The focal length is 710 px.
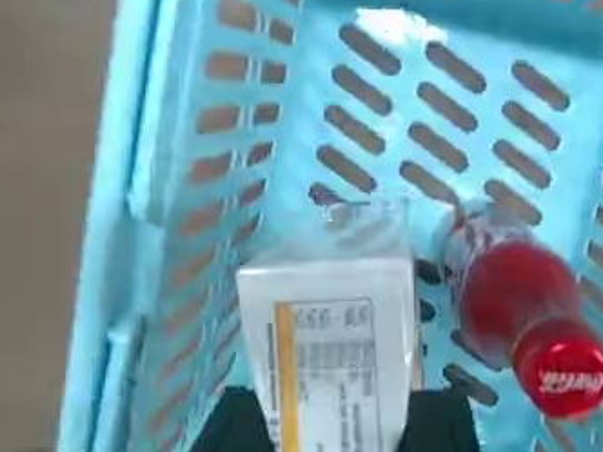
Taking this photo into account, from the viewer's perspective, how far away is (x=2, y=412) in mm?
441

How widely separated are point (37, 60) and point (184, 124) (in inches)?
8.07

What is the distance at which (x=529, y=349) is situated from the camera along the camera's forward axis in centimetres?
21.3

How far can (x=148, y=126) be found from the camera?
21.4 centimetres

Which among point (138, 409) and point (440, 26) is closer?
point (138, 409)

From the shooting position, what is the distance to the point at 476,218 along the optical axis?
350mm

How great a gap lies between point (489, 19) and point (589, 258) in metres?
0.137

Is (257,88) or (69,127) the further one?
(69,127)

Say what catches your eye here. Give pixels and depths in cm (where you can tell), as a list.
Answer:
- flat cookie box [326, 393]
- red cola bottle [518, 313]: 23.8 cm

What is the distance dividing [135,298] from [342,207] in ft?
0.587

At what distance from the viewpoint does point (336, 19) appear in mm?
370

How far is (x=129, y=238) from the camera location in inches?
8.82

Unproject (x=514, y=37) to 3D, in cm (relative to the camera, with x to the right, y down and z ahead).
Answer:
(11.3, -10.1, 36.0)

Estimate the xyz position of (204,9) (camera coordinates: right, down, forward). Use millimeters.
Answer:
(-30, -67, 221)

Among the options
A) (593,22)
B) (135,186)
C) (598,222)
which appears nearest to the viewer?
(135,186)

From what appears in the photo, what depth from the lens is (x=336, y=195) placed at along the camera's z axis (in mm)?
390

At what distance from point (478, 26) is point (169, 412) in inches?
9.51

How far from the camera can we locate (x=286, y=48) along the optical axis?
34.3 cm
